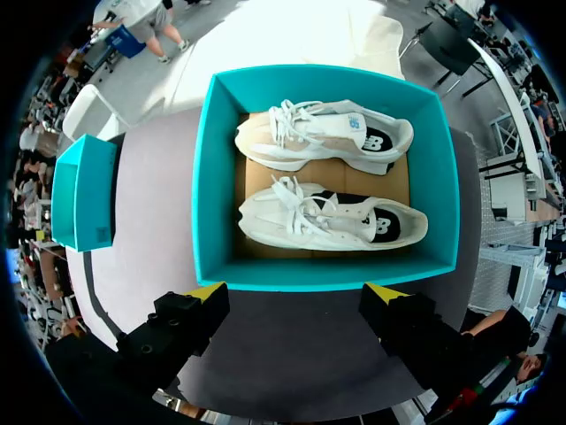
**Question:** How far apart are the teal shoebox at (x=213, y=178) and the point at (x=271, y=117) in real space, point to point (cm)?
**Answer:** Estimated: 11.9 cm.

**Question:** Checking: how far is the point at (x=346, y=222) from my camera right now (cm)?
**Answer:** I'd say 24.7 cm.

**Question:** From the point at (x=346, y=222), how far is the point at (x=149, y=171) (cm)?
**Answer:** My estimate is 44.4 cm.

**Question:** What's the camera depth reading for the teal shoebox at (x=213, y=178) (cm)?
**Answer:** Estimated at 23.9 cm.

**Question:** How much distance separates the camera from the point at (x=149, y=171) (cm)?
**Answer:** Around 33.4 cm.

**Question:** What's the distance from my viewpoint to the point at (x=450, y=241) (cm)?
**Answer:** Maybe 21.6 cm.

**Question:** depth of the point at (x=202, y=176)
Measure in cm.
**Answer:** Roughly 20.6 cm.

